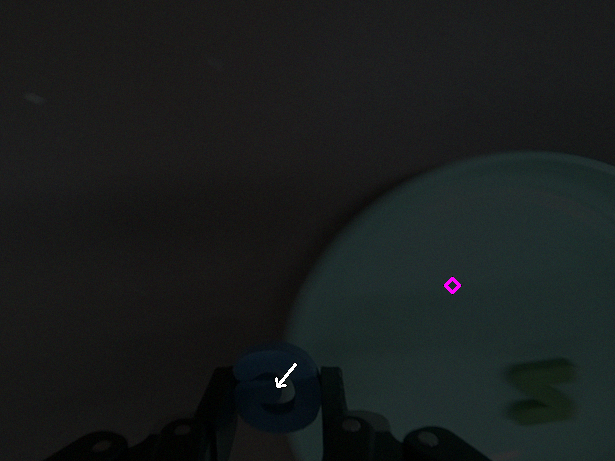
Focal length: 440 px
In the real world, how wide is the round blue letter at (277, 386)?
1.1 inches wide.
